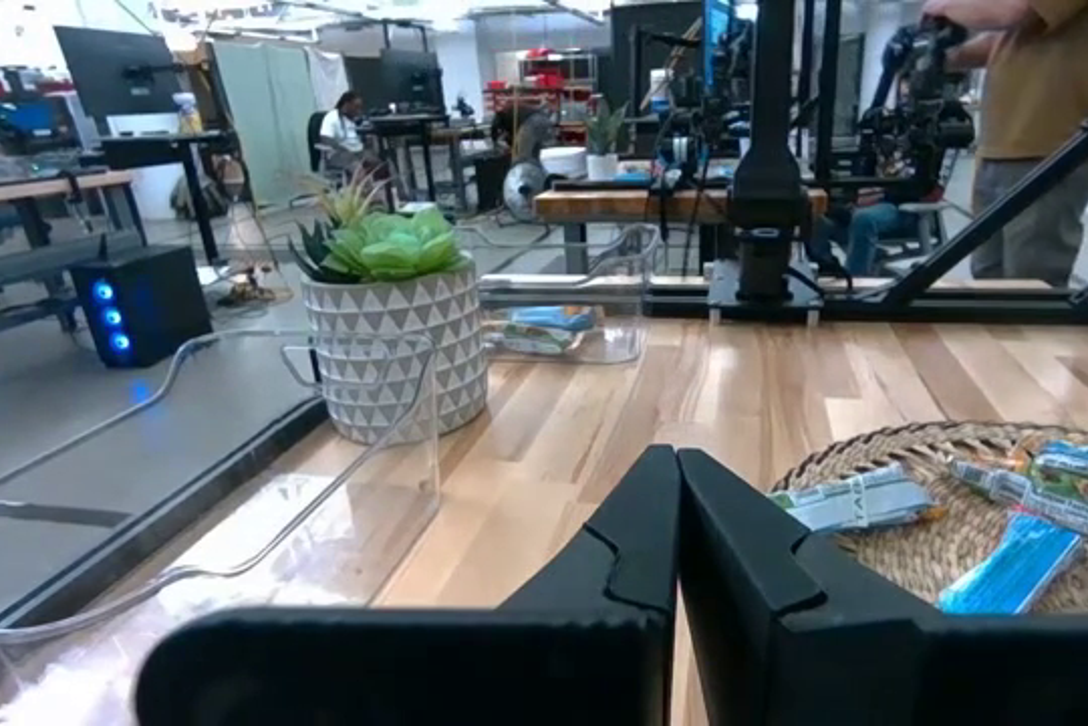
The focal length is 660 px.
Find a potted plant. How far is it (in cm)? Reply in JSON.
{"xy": [389, 275], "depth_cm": 46.2}
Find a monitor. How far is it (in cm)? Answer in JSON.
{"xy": [121, 63], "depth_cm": 363.5}
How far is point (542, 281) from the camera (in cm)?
87.0
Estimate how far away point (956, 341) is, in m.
0.66
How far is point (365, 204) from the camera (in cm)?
50.5
